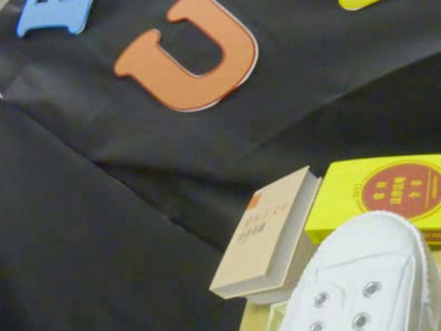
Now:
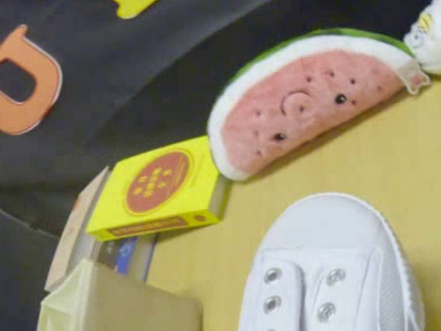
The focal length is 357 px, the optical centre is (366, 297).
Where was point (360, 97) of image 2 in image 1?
out of view
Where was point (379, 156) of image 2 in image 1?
out of view
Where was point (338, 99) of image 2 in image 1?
out of view
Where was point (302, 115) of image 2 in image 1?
out of view
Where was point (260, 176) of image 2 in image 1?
out of view
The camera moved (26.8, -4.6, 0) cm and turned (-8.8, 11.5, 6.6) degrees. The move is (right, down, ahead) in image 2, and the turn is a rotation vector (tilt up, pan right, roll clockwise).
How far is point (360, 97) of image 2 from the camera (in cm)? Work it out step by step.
Match in image 1: out of view, so can't triangulate
Depth ≈ 36.2 cm
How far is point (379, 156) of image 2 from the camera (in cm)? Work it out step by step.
Match in image 1: out of view, so can't triangulate
Depth ≈ 37.3 cm
